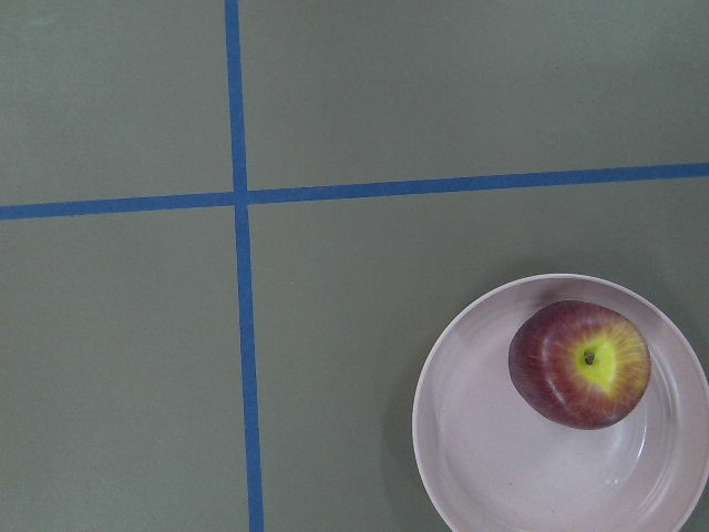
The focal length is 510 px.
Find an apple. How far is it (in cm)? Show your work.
Position in the image: (579, 359)
Edge pixels: (558, 421), (600, 306)
Apparent size = sqrt((600 - 558)^2 + (421 - 306)^2) = 122 px
Physical size ≈ 7.4 cm
Depth = focal length * physical size / apparent size = 510 * 7.4 / 122 = 30.9 cm
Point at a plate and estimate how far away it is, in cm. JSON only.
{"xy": [501, 468], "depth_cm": 35.7}
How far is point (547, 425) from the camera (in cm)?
36.0
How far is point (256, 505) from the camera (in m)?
0.365
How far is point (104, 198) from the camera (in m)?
0.380
